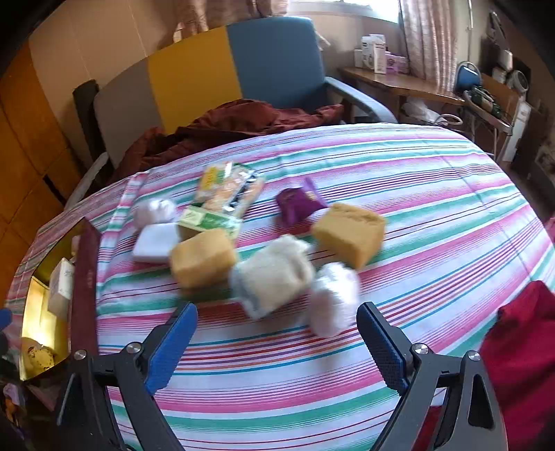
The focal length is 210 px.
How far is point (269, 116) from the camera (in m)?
0.487
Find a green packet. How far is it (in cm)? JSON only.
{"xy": [195, 220], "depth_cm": 22.7}
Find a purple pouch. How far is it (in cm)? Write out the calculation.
Location: (297, 204)
Edges: (280, 211), (317, 191)
Apparent size = sqrt((317 - 280)^2 + (211 - 191)^2) = 42 px
Actual size ≈ 5.0 cm
Distance from the camera = focal length * actual size / apparent size = 210 * 5.0 / 42 = 25.0 cm
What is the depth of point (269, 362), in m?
0.167
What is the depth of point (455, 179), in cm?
26.9
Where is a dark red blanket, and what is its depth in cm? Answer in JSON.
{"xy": [238, 119], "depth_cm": 47.0}
